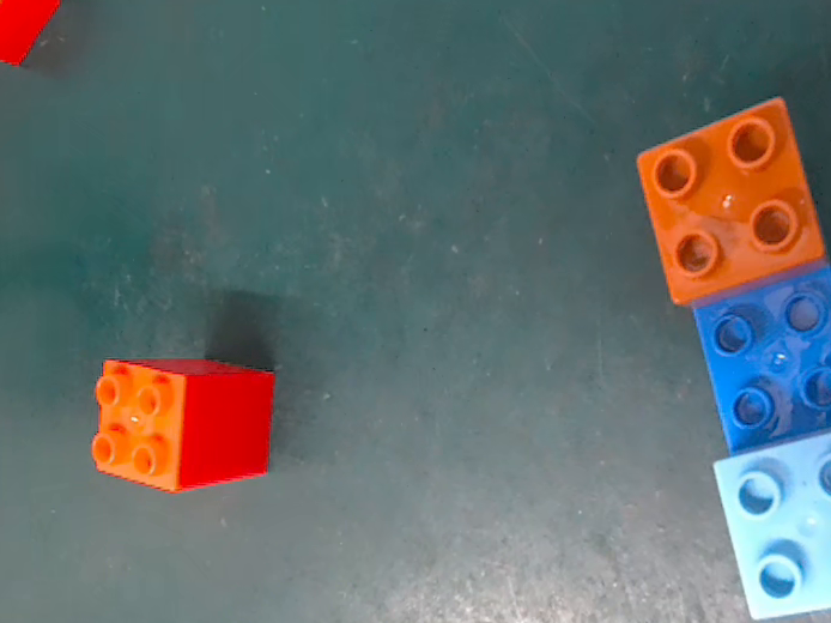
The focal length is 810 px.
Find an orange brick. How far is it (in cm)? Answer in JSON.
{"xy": [726, 189], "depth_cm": 16.7}
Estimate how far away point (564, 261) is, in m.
0.224
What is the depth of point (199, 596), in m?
0.281
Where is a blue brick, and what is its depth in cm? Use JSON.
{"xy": [806, 494], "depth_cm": 16.4}
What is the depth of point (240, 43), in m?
0.266
